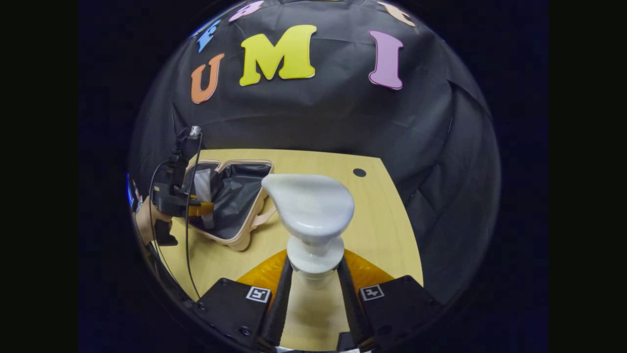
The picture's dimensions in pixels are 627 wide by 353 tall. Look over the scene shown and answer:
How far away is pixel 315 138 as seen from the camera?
71.3 cm

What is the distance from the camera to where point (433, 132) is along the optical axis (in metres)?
0.606

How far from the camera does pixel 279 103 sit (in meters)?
0.596

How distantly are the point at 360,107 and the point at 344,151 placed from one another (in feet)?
0.849

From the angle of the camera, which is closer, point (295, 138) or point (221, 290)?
point (221, 290)

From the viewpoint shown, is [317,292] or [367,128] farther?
[367,128]

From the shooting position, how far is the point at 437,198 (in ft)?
2.554

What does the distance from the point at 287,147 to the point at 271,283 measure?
746 mm

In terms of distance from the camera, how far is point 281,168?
0.619 meters

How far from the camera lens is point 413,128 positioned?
2.015ft

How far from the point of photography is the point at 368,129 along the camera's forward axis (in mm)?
655

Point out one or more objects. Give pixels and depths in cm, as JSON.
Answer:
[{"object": "white pump bottle", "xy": [313, 211], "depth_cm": 7.4}]

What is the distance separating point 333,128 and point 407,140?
38.3 centimetres

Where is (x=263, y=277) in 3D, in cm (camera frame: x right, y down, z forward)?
(-3.1, 6.6, 9.1)

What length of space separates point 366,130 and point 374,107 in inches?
5.17

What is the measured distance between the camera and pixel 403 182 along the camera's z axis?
87.1cm

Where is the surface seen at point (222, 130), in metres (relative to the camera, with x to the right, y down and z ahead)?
(-0.450, -0.358, 0.684)
